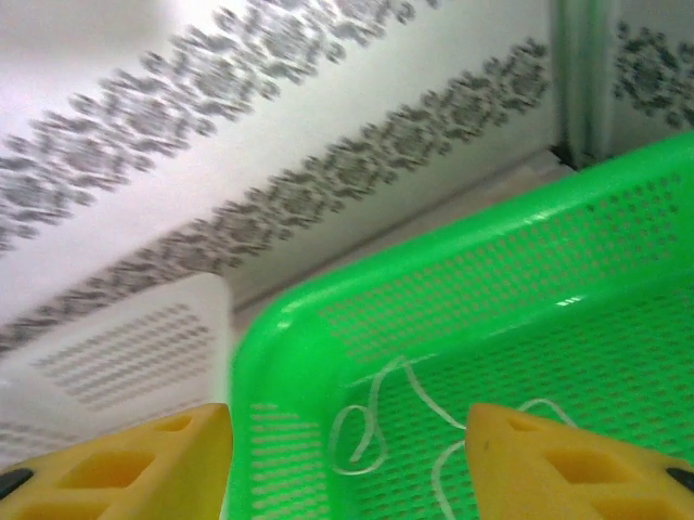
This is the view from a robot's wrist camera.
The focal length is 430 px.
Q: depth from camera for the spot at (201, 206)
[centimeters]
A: 38.6 centimeters
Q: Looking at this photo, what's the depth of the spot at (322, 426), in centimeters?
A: 31.5 centimeters
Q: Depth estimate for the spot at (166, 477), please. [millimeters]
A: 62 millimeters
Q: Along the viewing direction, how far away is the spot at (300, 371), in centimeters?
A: 30.9 centimeters
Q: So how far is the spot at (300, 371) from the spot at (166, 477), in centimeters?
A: 25.1 centimeters
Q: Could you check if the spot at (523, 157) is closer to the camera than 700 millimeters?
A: yep
